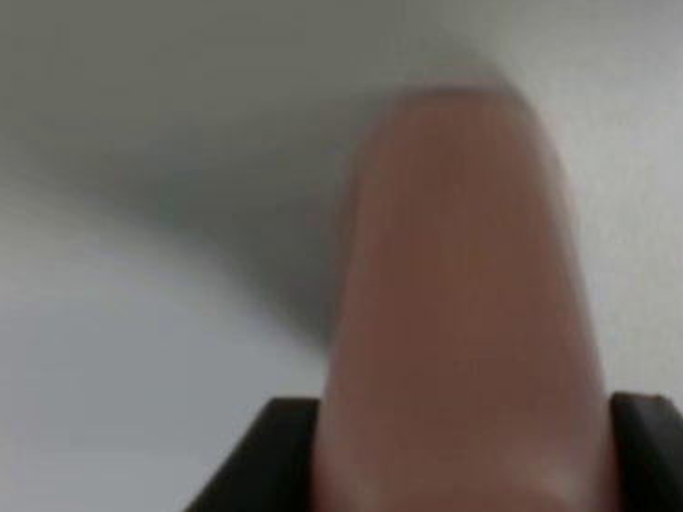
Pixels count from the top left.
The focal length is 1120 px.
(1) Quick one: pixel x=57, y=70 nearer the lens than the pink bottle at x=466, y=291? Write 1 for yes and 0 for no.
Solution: 0
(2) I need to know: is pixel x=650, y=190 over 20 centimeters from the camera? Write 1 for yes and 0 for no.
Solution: 0
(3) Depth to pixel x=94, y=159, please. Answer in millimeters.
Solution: About 150 millimeters.
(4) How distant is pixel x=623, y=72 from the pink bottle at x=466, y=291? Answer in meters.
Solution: Roughly 0.044 meters in a straight line.
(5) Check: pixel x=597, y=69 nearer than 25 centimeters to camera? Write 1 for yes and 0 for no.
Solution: 1
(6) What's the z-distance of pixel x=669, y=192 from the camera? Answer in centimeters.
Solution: Its depth is about 14.6 centimeters.
